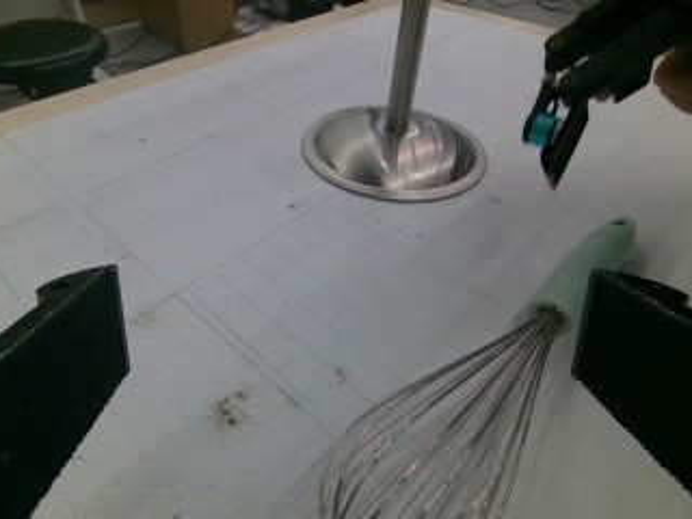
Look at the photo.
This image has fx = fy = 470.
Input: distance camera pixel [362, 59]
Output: Roughly 0.534 m from the viewpoint.
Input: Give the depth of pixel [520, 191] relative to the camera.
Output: About 0.361 m.
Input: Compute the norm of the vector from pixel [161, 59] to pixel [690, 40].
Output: My estimate is 2.214 m.
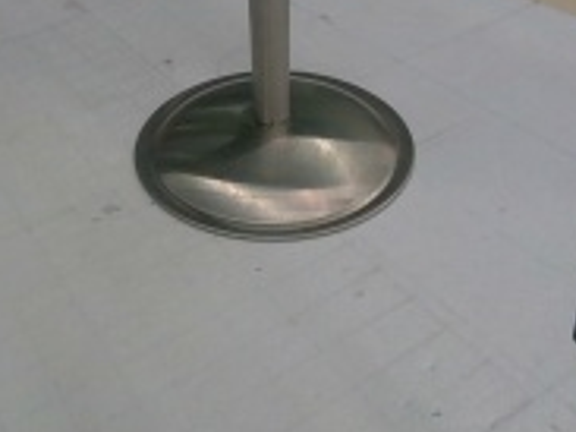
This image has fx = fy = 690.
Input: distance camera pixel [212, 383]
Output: Roughly 0.263 m from the viewpoint.
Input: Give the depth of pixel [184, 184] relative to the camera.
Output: About 0.342 m.
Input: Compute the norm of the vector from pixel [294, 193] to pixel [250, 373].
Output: My estimate is 0.100 m.
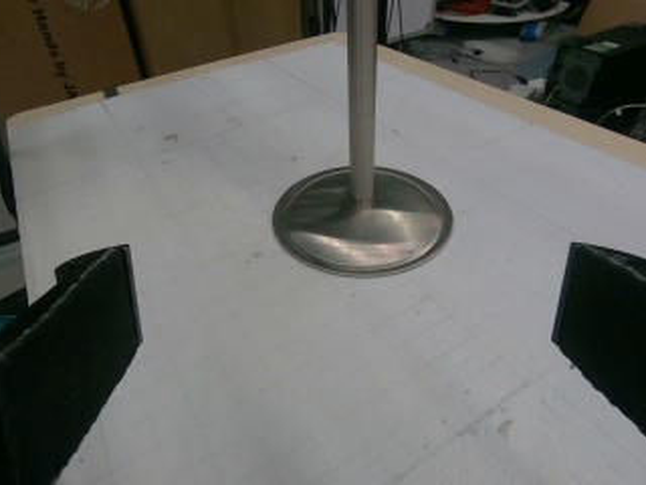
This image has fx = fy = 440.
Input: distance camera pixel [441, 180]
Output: Roughly 0.405 m from the viewpoint.
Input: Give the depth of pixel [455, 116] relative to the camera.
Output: About 0.501 m.
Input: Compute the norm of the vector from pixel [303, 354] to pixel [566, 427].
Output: My estimate is 0.144 m.
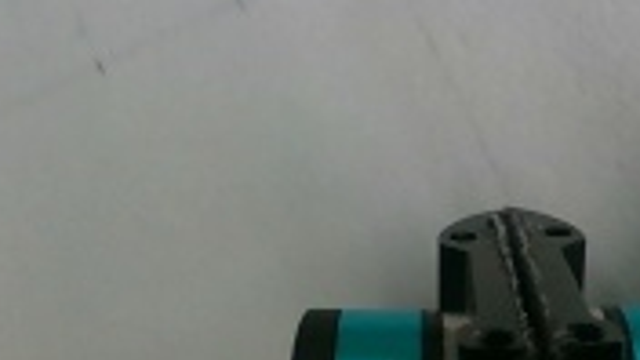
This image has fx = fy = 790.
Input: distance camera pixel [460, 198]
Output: Roughly 0.117 m from the viewpoint.
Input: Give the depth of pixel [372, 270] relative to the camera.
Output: About 0.117 m.
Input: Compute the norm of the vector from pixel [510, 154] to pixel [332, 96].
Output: My estimate is 0.029 m.
